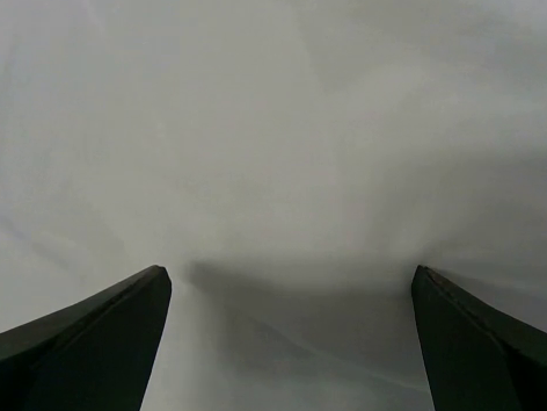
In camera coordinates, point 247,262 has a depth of 16.8 centimetres.
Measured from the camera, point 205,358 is 18.3 centimetres away.
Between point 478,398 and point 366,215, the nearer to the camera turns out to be point 478,398.
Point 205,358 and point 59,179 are 9.4 centimetres apart.
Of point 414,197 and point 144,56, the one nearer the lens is point 414,197.
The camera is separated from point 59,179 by 19.1 centimetres.
